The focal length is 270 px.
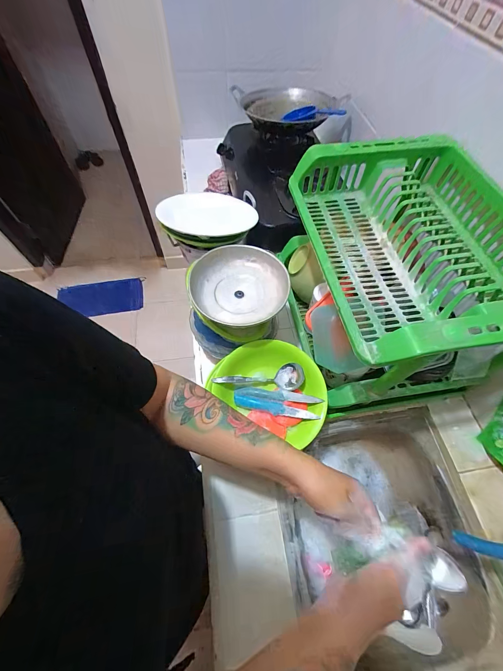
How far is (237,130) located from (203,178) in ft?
1.254

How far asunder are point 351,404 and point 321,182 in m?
0.482

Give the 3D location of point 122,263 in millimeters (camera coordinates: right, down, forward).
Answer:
(-918, -514, 1929)

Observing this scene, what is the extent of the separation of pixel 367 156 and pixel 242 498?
29.76 inches

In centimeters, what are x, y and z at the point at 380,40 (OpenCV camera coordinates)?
(40.4, -92.6, 85.0)

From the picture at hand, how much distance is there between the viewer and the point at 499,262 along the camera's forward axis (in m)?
0.516

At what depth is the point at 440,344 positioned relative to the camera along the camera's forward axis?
0.338 metres

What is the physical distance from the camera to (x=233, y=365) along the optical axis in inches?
22.21

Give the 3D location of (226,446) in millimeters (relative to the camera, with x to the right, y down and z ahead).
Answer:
(-34, 151, 370)

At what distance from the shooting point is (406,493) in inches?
25.45

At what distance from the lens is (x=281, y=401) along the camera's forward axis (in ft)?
1.780

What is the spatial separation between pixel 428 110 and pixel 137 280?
1.710 m

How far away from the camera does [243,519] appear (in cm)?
52.4

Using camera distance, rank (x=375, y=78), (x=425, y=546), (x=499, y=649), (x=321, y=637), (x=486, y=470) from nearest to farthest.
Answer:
(x=321, y=637), (x=425, y=546), (x=499, y=649), (x=486, y=470), (x=375, y=78)

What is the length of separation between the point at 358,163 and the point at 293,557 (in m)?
0.799

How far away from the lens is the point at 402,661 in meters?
0.463

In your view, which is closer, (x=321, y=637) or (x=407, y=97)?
(x=321, y=637)

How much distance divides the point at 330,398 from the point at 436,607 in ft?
1.452

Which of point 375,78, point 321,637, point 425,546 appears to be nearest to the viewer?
point 321,637

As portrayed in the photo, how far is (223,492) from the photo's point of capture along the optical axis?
0.545m

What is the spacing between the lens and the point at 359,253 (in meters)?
0.551

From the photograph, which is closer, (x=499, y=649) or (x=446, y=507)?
(x=499, y=649)
